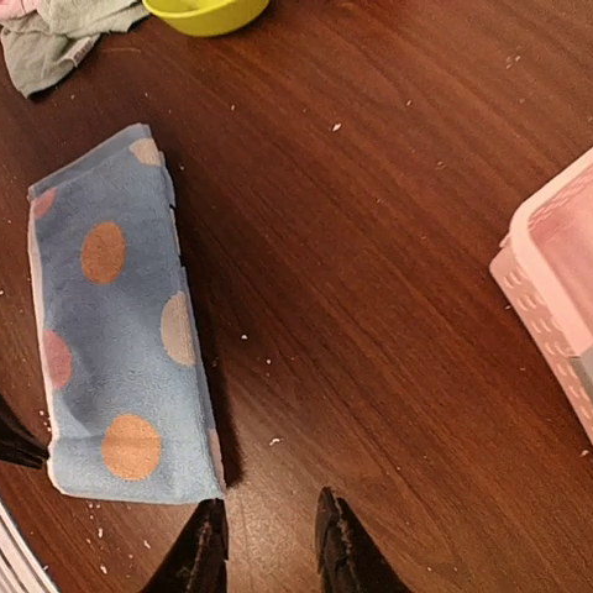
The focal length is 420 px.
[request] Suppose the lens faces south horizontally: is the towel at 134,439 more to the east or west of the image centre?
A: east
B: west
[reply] A
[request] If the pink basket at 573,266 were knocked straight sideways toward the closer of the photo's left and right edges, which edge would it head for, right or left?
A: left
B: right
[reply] B
